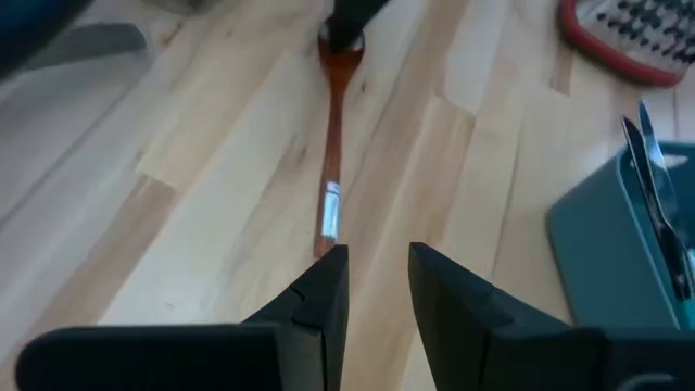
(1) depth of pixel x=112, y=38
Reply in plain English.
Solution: The depth of pixel x=112, y=38 is 9.3 inches.
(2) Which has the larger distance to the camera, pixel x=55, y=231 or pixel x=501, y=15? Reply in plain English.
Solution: Of pixel x=55, y=231 and pixel x=501, y=15, the one with the larger depth is pixel x=501, y=15.
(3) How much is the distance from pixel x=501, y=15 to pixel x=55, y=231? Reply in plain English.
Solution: Pixel x=501, y=15 and pixel x=55, y=231 are 17.3 inches apart.
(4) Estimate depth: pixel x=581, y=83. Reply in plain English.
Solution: Judging by eye, pixel x=581, y=83 is 14.6 inches from the camera.
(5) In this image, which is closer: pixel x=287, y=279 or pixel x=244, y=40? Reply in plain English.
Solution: Of pixel x=287, y=279 and pixel x=244, y=40, the one in front from the camera's view is pixel x=287, y=279.
